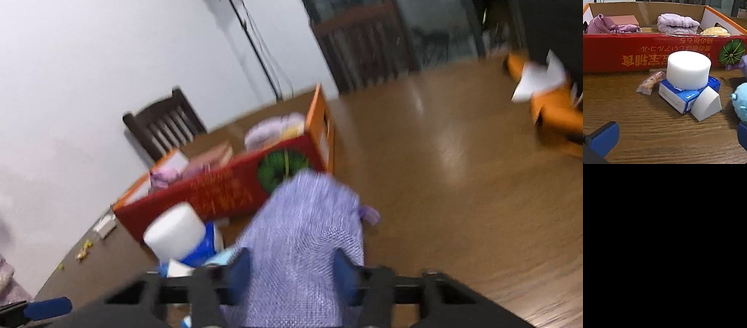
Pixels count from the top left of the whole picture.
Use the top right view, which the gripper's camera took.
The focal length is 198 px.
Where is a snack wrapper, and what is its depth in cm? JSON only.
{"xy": [650, 82], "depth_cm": 28.0}
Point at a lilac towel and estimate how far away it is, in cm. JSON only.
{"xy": [677, 23], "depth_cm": 45.9}
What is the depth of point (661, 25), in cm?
45.5
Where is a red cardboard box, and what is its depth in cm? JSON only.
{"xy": [648, 57], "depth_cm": 31.2}
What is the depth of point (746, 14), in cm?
287.0
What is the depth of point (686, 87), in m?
0.252
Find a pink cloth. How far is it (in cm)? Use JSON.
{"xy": [608, 25], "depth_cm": 34.7}
